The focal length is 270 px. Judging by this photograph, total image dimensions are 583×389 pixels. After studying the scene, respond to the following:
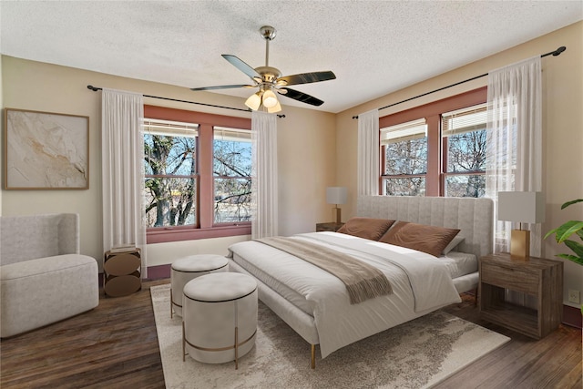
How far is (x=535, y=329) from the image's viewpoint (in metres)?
2.34

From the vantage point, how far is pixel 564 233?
1.84m

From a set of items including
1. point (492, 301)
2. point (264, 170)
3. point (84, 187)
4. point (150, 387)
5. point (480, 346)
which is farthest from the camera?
point (264, 170)

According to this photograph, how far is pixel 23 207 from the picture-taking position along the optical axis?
3346mm

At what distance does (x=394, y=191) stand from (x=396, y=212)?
66cm

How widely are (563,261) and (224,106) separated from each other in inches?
187

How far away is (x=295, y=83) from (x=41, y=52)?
3.07 metres

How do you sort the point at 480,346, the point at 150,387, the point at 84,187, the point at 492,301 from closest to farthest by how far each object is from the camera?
the point at 150,387
the point at 480,346
the point at 492,301
the point at 84,187

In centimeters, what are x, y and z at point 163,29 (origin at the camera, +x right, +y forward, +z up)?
(-127, 269, 164)

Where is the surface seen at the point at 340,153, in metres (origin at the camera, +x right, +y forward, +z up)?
(1.01, 5.62, 0.85)

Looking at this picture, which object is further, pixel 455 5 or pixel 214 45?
pixel 214 45

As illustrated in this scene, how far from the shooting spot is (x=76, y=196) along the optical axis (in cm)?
361

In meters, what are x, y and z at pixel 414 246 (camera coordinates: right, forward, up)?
(1.41, 3.11, -0.60)

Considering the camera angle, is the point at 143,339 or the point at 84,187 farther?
the point at 84,187

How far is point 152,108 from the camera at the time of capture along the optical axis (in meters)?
4.07

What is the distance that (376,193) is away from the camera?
4.66 meters

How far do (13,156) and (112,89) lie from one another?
1.39 metres

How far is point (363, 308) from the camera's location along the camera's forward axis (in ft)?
6.63

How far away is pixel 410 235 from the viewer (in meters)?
3.28

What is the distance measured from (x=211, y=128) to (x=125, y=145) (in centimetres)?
130

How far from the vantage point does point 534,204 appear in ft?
7.95

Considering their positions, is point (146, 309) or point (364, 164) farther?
point (364, 164)

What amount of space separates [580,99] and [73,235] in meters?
5.39
